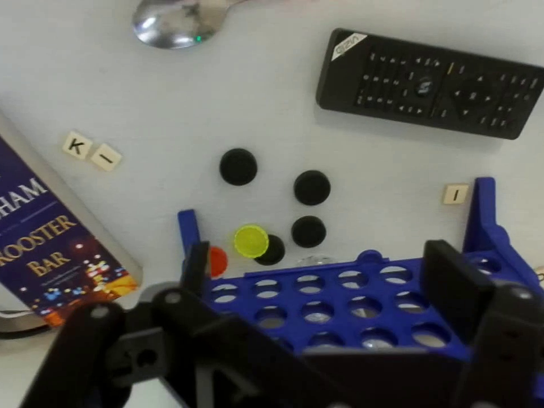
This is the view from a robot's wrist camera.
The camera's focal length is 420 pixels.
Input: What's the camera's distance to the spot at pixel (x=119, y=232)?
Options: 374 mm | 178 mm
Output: 374 mm
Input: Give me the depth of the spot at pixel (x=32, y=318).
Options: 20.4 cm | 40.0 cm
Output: 40.0 cm
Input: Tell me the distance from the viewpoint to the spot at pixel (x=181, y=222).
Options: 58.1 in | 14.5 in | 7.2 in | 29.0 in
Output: 14.5 in
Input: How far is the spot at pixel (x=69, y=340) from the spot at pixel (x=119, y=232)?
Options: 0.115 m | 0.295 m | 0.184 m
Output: 0.295 m
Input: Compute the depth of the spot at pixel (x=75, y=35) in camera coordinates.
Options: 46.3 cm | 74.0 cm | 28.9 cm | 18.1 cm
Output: 28.9 cm
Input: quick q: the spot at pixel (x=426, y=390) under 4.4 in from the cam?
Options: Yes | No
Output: Yes
